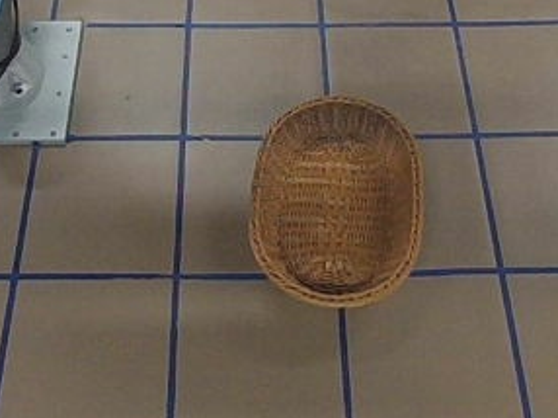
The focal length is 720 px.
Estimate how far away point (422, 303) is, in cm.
103.8
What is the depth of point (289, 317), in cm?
103.4
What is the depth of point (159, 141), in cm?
117.9
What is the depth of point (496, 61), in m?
1.257
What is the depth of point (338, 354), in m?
1.005
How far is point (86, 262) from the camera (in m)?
1.076
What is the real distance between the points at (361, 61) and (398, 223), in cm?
33.6
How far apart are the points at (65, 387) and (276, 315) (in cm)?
30.7
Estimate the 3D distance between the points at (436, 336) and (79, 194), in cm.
58.0
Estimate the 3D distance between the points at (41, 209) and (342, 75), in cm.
54.9
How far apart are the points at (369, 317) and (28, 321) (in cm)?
48.9
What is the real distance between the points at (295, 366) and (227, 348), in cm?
9.8
